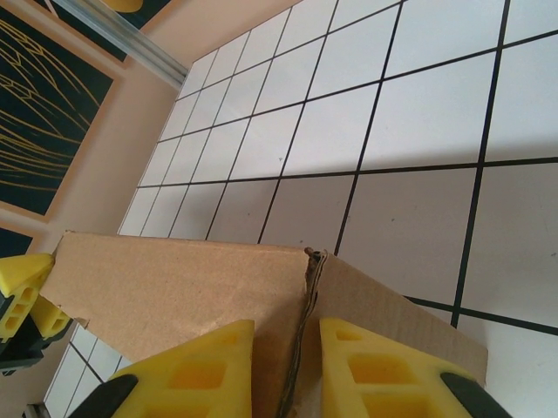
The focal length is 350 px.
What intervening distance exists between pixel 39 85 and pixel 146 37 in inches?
9.02

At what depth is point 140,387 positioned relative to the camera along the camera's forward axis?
0.061 m

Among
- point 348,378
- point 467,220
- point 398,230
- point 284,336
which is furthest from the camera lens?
point 398,230

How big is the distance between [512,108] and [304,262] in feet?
0.738

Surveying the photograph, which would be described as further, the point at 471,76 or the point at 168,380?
the point at 471,76

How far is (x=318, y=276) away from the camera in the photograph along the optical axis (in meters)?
0.093

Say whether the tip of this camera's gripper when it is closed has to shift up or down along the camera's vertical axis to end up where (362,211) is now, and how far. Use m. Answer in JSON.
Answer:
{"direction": "up", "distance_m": 0.036}

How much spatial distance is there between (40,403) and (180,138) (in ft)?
1.714

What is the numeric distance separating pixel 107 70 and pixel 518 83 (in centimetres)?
72.3

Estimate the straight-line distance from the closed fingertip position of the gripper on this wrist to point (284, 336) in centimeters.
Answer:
0.7

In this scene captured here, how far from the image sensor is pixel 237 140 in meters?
0.475

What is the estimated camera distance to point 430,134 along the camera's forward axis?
0.271 metres

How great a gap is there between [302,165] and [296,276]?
27.8 centimetres

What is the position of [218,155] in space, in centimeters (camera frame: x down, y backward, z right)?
(-8.2, -49.6, -8.7)

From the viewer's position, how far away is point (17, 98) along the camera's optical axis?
23.65 inches

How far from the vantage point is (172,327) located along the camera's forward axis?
12.1 cm

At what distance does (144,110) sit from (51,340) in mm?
569

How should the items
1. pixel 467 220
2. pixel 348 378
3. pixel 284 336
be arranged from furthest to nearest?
pixel 467 220, pixel 284 336, pixel 348 378

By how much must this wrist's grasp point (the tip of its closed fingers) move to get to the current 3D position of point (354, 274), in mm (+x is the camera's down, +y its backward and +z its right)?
(-15, -12, 21)

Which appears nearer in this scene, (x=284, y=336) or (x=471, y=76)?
(x=284, y=336)

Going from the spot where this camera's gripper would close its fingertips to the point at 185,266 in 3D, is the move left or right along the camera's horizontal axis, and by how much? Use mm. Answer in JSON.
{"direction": "left", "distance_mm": 38}

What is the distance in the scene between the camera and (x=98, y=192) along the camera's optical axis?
68.1cm

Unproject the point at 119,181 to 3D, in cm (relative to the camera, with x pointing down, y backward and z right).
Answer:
(-6.4, -70.6, -32.9)

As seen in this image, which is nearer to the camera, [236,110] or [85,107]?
[236,110]

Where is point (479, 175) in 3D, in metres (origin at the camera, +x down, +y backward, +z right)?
(-0.025, -0.232, 0.137)

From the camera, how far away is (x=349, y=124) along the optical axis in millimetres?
338

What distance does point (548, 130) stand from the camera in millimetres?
214
